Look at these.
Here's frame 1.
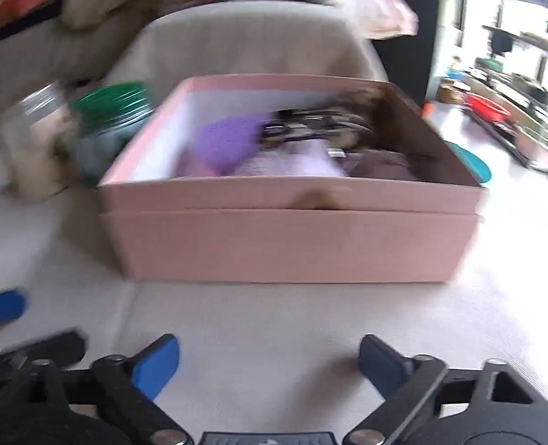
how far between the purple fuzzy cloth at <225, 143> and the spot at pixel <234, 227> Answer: Close to 0.116 metres.
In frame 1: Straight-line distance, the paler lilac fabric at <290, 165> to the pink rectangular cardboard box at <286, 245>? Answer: roughly 0.041 metres
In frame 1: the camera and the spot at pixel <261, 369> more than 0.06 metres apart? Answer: Yes
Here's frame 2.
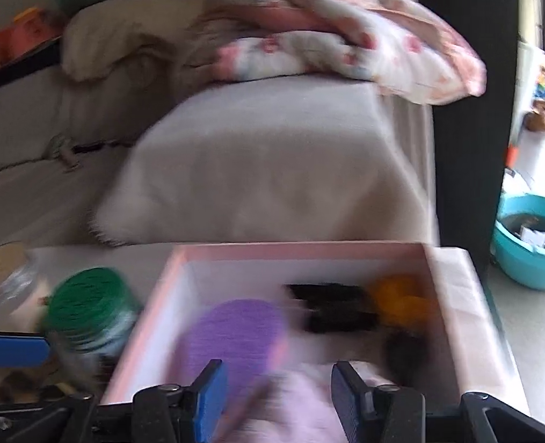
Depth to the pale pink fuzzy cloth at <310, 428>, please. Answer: Approximately 0.177 metres.
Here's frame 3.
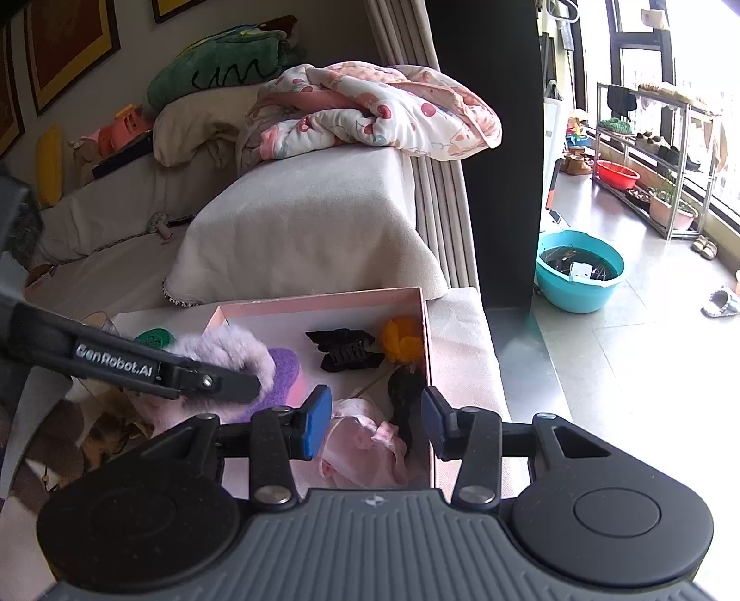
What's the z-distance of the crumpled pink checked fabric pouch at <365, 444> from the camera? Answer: Roughly 0.215 metres from the viewpoint.
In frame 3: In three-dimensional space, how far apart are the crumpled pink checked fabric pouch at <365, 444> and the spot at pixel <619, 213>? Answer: 2.136 metres or so.
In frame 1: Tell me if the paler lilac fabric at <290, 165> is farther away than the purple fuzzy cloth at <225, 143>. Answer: No
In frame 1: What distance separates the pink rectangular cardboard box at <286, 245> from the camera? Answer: The depth is 0.169 metres.
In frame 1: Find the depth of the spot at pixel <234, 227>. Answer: 0.161 metres, roughly.
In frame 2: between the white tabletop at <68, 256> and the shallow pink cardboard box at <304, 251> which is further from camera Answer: Farther: the white tabletop
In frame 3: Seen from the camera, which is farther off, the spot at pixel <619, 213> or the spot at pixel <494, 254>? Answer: Looks like the spot at pixel <619, 213>.
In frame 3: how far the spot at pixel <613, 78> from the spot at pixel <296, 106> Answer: That's roughly 2.861 metres.
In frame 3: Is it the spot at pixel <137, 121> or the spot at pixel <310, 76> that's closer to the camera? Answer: The spot at pixel <310, 76> is the nearer one.
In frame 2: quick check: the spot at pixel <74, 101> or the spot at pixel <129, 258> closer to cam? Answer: That's the spot at pixel <129, 258>.
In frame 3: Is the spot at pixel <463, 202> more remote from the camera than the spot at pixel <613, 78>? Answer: No
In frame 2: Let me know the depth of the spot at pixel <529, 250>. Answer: About 0.950 metres.
